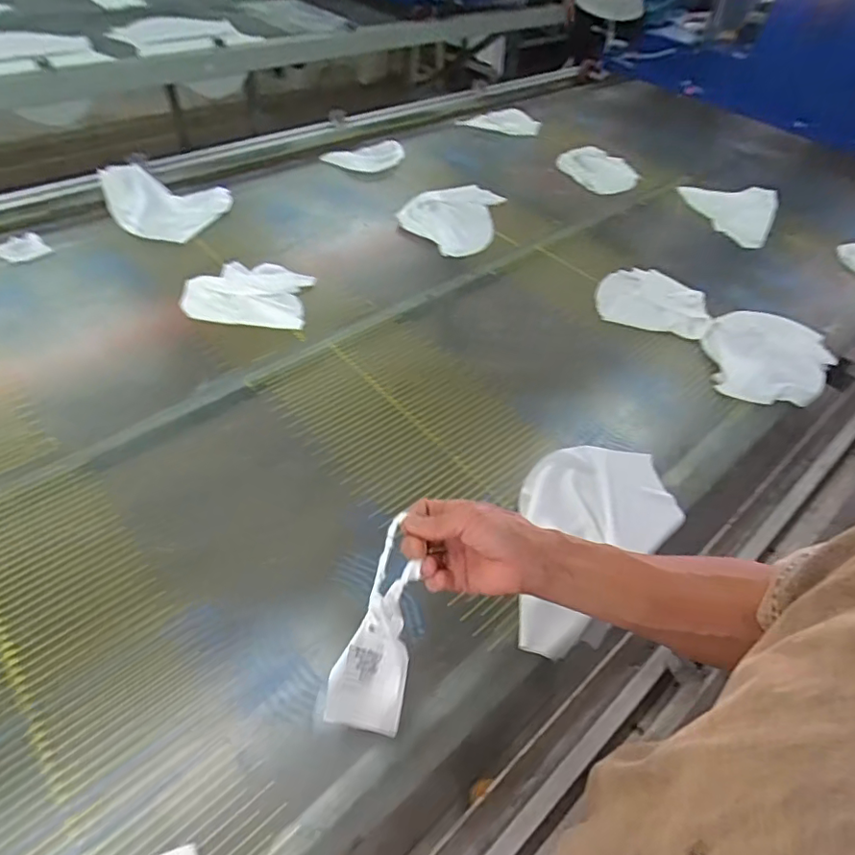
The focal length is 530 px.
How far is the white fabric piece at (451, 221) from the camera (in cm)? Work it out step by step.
Edge pixels: (396, 221), (493, 221)
Real size ≈ 19.2 cm
Size in the image = 493 - 396 = 97 px
Depth = focal length × real size / size in the image = 530 × 19.2 / 97 = 104.9 cm
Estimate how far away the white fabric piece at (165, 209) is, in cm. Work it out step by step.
Edge pixels: (98, 175), (229, 212)
Real size ≈ 25.6 cm
Size in the image = √((229 - 98)² + (212 - 175)²) = 136 px
Depth = focal length × real size / size in the image = 530 × 25.6 / 136 = 99.8 cm
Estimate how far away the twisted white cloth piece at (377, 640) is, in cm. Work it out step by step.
Edge pixels: (401, 512), (360, 730)
Real size ≈ 19.6 cm
Size in the image = √((401 - 360)² + (730 - 512)²) = 222 px
Depth = focal length × real size / size in the image = 530 × 19.6 / 222 = 46.8 cm
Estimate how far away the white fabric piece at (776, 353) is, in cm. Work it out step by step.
Edge pixels: (703, 334), (835, 364)
Real size ≈ 22.3 cm
Size in the image = √((835 - 703)² + (364 - 334)²) = 135 px
Depth = focal length × real size / size in the image = 530 × 22.3 / 135 = 87.5 cm
